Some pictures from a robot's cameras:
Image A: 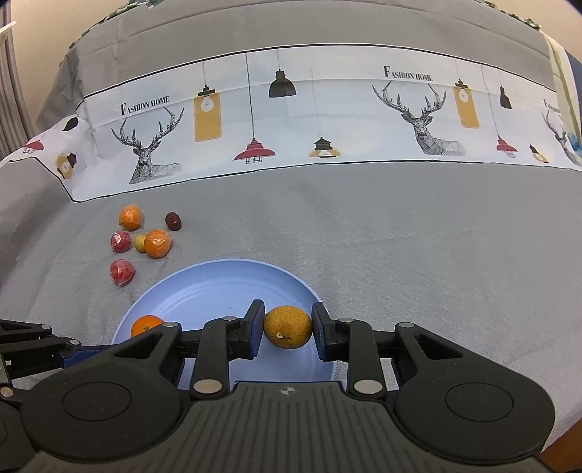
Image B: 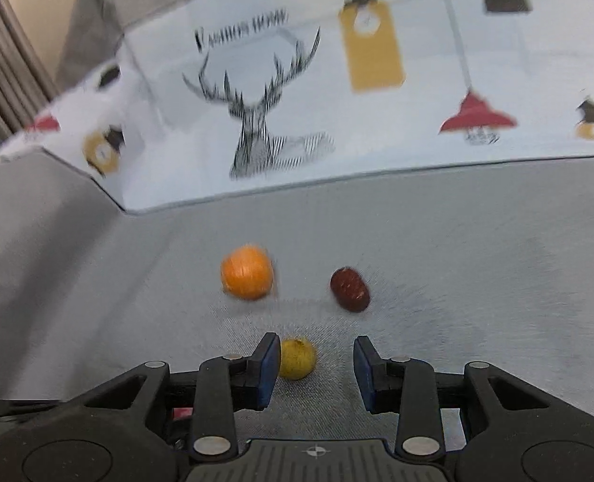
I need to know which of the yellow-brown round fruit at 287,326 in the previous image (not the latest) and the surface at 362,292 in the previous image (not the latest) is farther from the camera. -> the surface at 362,292 in the previous image (not the latest)
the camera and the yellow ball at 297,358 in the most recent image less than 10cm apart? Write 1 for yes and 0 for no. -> 0
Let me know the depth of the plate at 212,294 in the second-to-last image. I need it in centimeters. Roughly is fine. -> 27cm
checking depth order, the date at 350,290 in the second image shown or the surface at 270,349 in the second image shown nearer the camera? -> the surface at 270,349 in the second image shown
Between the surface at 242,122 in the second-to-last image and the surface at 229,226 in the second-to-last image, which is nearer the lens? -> the surface at 229,226 in the second-to-last image
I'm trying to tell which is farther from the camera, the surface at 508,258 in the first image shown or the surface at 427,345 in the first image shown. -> the surface at 508,258 in the first image shown
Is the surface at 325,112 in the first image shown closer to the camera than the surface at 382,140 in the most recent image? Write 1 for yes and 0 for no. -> 0
